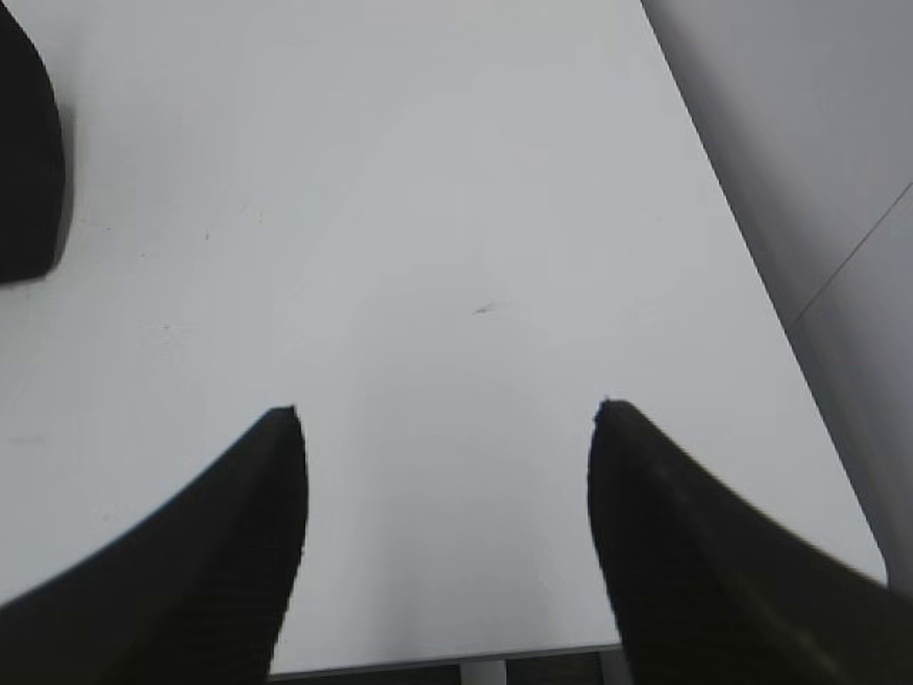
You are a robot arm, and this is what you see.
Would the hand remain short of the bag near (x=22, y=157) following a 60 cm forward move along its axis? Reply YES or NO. NO.
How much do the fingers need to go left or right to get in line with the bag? 22.7 cm to the left.
